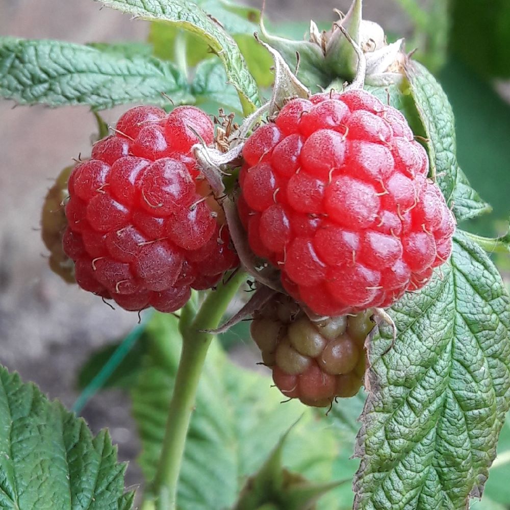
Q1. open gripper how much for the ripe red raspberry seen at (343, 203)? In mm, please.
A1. 20

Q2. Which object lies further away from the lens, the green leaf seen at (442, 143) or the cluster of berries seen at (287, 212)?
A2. green leaf

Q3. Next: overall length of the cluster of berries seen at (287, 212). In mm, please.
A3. 39

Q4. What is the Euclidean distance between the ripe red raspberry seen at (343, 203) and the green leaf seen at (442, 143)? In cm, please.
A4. 3.0

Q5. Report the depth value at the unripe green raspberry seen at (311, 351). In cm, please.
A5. 10.2

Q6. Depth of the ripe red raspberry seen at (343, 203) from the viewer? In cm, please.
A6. 9.0

